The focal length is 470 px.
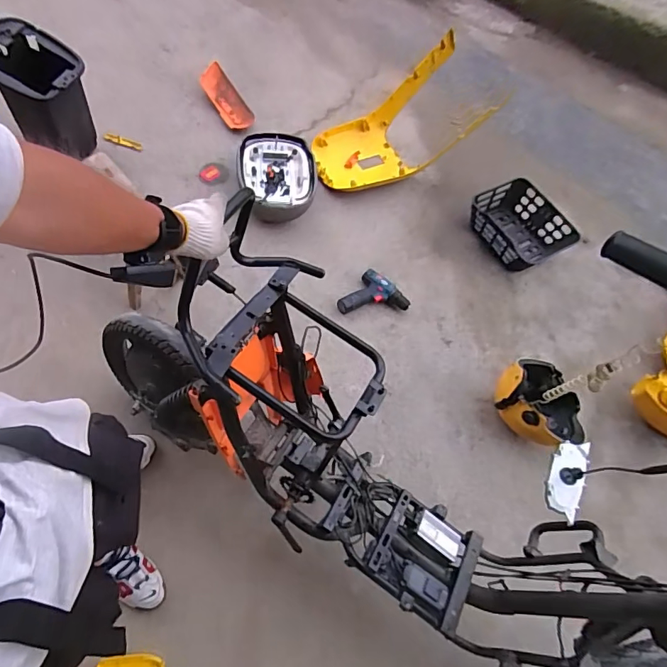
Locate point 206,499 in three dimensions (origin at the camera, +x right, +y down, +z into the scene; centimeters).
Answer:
(-34.3, 44.2, 120.3)

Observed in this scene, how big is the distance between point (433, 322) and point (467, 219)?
17.74 inches

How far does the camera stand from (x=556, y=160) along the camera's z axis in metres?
2.145

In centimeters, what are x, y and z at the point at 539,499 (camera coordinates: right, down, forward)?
(54.4, 45.4, 137.4)

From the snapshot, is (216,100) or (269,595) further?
(216,100)

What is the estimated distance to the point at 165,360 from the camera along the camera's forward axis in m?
0.981

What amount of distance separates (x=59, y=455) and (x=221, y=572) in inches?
33.91

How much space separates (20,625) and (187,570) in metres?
0.903

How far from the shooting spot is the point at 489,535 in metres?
1.352

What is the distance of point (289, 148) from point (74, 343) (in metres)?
0.984

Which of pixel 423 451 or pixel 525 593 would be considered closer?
pixel 525 593

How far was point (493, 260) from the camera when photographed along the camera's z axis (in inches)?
68.99

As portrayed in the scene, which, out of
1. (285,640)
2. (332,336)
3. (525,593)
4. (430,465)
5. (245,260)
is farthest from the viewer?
(332,336)

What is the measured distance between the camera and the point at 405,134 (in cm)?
200.2

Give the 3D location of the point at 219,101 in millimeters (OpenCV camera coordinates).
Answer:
(-447, -887, 1768)

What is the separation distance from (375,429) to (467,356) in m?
0.408

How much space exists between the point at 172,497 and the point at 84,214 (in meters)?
0.990

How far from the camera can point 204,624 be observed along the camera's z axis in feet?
3.568

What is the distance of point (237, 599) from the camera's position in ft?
3.721

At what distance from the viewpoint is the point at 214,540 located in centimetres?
118.0

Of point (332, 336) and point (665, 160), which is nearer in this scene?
point (332, 336)

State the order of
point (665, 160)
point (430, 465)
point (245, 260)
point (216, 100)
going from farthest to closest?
1. point (665, 160)
2. point (216, 100)
3. point (430, 465)
4. point (245, 260)

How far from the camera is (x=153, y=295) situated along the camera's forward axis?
137.0cm
